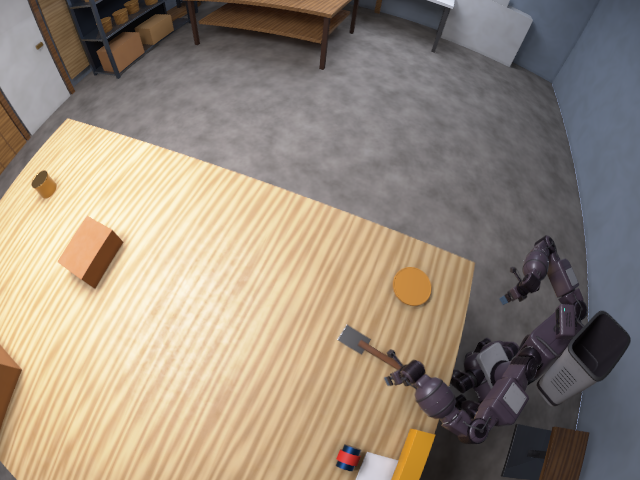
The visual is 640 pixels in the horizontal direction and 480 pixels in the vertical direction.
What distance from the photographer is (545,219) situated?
2940 mm

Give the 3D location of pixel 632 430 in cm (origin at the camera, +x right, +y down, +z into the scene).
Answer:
(235.2, 143.4, 129.4)

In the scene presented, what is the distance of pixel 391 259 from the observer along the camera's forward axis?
5.228ft

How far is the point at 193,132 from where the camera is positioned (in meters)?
3.08

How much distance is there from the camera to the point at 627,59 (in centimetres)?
228.7

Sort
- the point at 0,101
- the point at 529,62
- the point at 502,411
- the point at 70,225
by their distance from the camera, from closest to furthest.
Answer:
the point at 502,411
the point at 70,225
the point at 0,101
the point at 529,62

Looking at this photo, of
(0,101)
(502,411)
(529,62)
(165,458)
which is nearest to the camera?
(502,411)

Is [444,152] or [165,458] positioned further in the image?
[444,152]

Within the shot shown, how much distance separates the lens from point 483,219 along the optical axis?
2849mm

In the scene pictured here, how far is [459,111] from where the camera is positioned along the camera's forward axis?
3612mm

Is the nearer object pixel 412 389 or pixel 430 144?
pixel 412 389

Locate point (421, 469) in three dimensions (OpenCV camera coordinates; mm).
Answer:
(418, 945, 1053)

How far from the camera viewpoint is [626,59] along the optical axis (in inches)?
90.87

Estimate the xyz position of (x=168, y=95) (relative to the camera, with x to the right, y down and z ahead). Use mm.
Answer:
(-1843, -1758, 3370)

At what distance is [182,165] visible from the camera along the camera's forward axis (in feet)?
5.82

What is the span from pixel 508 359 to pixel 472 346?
1.951ft

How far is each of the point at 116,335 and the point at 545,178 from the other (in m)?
4.38

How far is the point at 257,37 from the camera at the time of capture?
410.6 centimetres

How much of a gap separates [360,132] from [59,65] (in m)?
4.19

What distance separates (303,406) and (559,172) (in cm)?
412.2

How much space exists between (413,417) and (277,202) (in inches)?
49.53

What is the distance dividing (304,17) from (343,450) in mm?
4750
